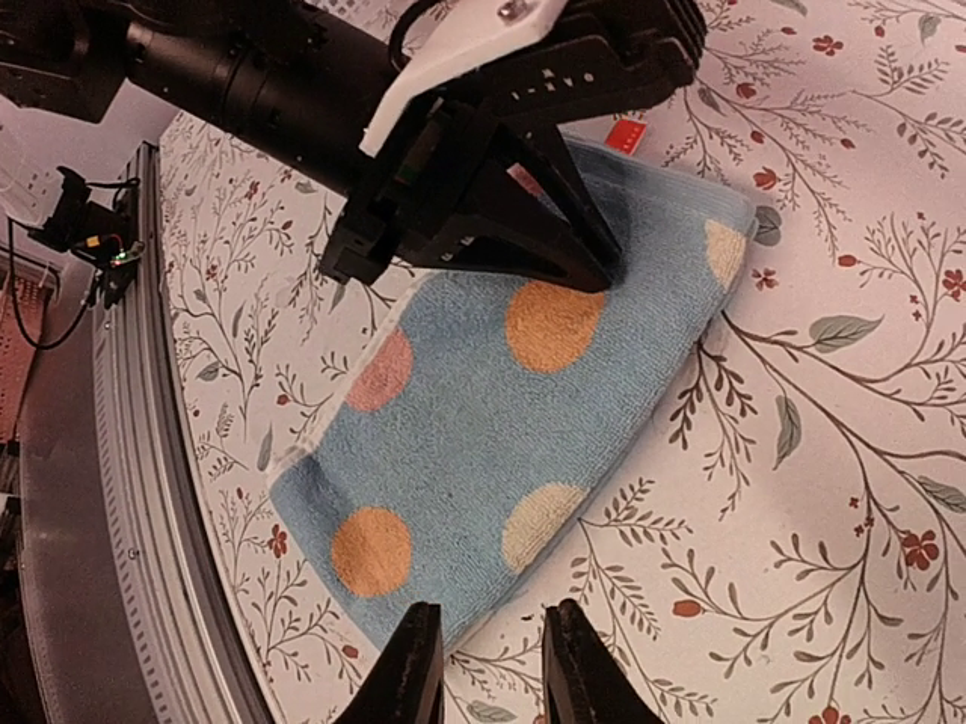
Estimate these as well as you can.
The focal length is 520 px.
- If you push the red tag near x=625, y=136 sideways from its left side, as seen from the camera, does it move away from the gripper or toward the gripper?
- Away from the gripper.
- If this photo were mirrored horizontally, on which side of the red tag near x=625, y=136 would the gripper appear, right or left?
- Right.
